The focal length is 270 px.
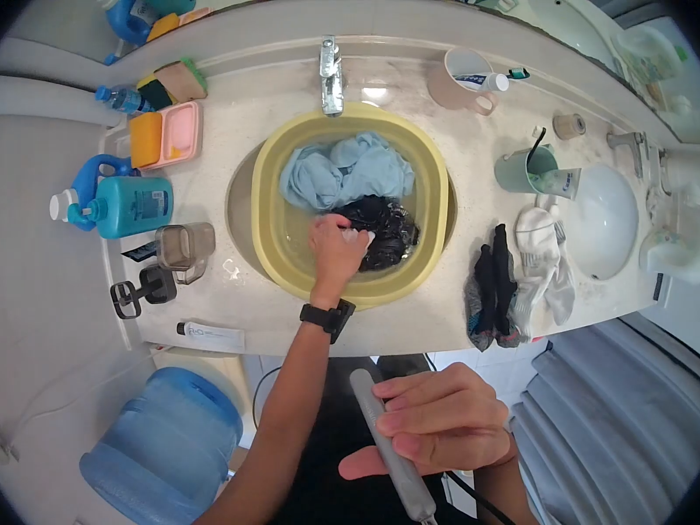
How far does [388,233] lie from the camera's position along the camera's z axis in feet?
1.629

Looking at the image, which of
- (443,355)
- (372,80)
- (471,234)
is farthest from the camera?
(443,355)

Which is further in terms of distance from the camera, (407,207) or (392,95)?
(407,207)

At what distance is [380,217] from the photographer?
486 mm

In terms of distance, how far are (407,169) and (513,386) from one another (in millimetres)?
1796

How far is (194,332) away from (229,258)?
187 millimetres

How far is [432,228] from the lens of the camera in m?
0.482

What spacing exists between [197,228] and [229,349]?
260 mm

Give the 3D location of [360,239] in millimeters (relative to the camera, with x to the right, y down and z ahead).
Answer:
(16, -38, 439)

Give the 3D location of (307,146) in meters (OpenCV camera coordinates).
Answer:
(-0.079, -0.217, 0.466)

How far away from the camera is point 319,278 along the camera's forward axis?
1.308 ft

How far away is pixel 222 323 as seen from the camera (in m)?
0.495

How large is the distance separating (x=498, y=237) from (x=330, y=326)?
33.3cm

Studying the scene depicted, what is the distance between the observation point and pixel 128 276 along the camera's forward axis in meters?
0.459

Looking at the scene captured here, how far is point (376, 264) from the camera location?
1.683 feet

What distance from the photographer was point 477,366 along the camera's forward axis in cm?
143.6

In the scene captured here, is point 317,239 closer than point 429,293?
Yes

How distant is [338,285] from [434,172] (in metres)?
0.257

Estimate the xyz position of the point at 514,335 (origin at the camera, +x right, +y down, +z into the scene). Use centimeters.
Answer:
(31.3, 13.7, 42.9)

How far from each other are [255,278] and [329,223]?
173 millimetres

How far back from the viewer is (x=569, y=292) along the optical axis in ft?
1.338

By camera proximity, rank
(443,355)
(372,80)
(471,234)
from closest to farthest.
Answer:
1. (372,80)
2. (471,234)
3. (443,355)
